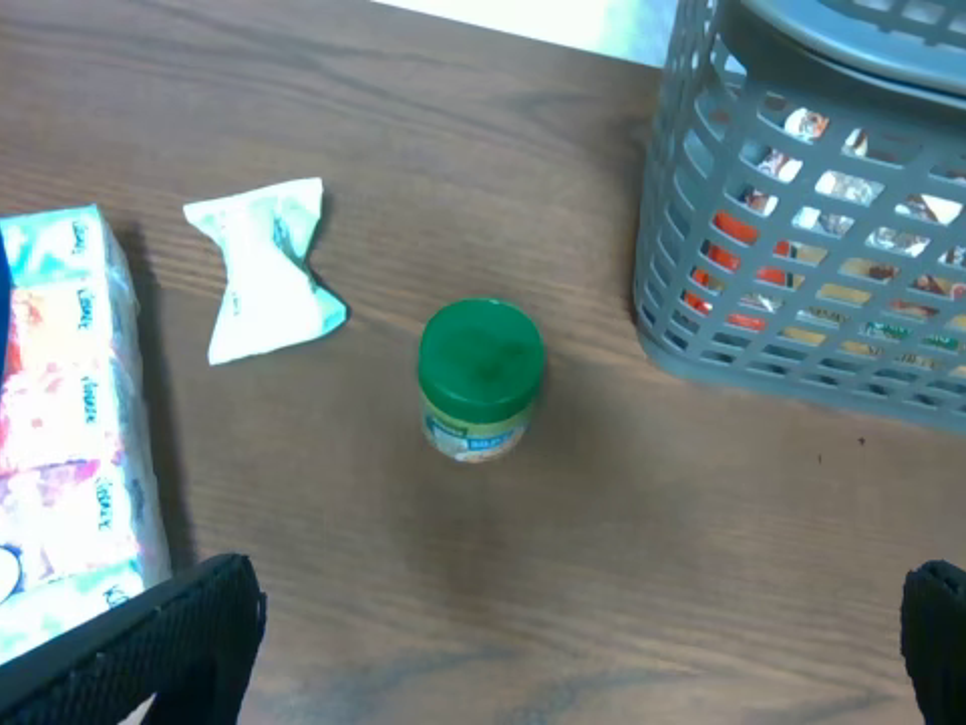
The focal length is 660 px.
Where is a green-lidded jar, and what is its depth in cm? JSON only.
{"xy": [484, 375], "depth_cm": 33.6}
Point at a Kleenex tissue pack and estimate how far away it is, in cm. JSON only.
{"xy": [37, 436], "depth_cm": 30.5}
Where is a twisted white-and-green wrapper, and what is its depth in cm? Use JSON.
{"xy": [268, 272], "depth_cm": 38.3}
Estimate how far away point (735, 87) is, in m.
0.256
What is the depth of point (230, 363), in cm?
39.8
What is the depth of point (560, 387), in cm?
43.4
